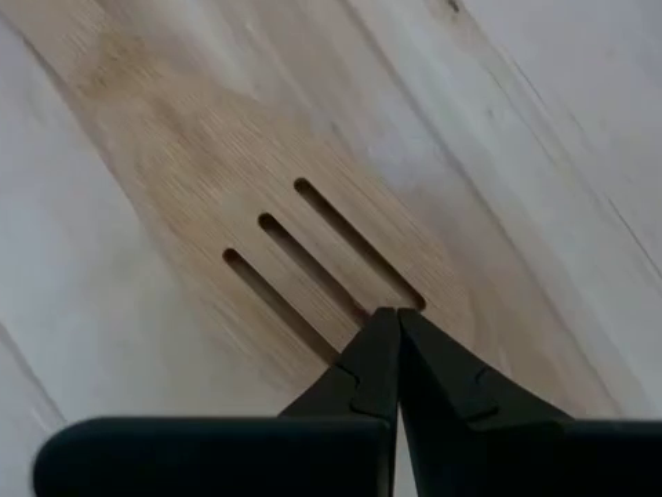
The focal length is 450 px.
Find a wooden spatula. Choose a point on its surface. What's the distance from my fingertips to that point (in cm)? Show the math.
Where the fingertips would meet: pixel (397, 327), depth: about 10.9 cm
Wooden spatula: pixel (297, 247), depth: about 11.7 cm
Forward = object depth - fingertip depth = 11.7 - 10.9 = 0.8 cm
Right of the fingertips: about -2.5 cm
Down from the fingertips: about -1.9 cm
Distance = sqrt(forward^2 + right^2 + down^2) = sqrt(0.8^2 + (-2.5)^2 + (-1.9)^2) = 3.2 cm
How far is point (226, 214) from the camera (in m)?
0.114
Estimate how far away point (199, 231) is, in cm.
11.4
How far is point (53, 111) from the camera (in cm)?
11.3
